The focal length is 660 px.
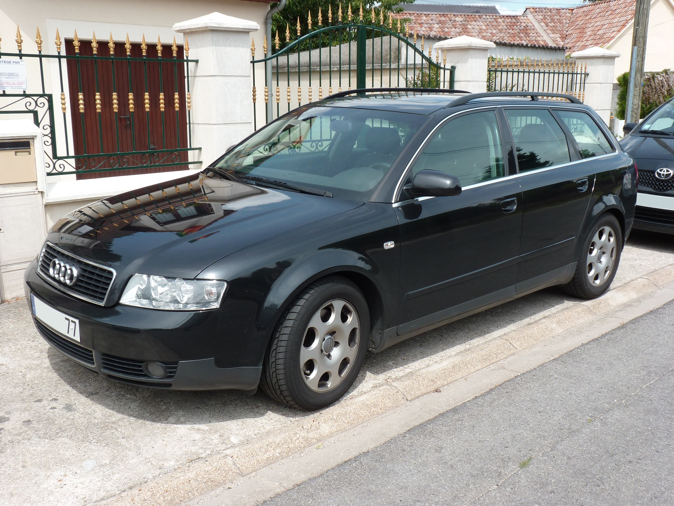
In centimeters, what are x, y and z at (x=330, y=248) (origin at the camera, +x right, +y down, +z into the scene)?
(-4, -2, 344)

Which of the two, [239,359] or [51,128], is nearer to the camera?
[239,359]

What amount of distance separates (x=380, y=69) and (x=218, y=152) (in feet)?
14.5

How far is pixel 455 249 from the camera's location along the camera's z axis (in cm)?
412

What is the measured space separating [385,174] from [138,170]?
7.53 meters

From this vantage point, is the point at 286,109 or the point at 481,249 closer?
the point at 481,249

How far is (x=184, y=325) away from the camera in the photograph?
9.99 ft

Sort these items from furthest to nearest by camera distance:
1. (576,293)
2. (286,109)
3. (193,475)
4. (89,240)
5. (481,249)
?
(286,109) → (576,293) → (481,249) → (89,240) → (193,475)

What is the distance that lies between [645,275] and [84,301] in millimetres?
5282

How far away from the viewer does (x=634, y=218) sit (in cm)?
762

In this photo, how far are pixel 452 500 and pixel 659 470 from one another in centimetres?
106

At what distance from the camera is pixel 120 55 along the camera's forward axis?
34.4ft

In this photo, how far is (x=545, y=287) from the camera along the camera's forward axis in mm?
5250

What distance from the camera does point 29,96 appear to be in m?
5.61

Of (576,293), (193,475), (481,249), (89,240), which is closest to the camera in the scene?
(193,475)

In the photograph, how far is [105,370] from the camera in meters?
3.26

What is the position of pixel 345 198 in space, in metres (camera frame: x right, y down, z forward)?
(0.05, -0.32, 3.85)

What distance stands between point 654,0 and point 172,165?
35422mm

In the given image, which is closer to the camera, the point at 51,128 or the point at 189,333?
the point at 189,333

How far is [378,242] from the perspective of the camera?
145 inches

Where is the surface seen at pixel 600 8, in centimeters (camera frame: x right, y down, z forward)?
(1501, -1392, 3744)

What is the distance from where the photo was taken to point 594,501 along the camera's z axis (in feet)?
9.42

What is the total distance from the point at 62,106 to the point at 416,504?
497 cm
